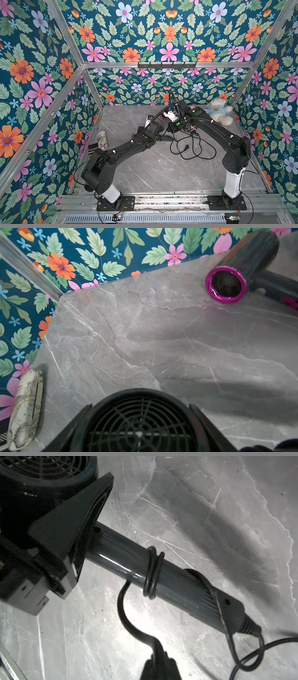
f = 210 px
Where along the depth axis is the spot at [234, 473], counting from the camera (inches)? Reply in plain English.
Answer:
The spot at [234, 473] sits 9.9 inches from the camera.
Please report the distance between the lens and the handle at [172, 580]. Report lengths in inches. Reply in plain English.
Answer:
From where the picture was taken, the handle at [172, 580] is about 7.1 inches away.
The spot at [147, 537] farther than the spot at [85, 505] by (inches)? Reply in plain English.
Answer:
How much farther the spot at [147, 537] is than the spot at [85, 505] from the camera: 6.4 inches.
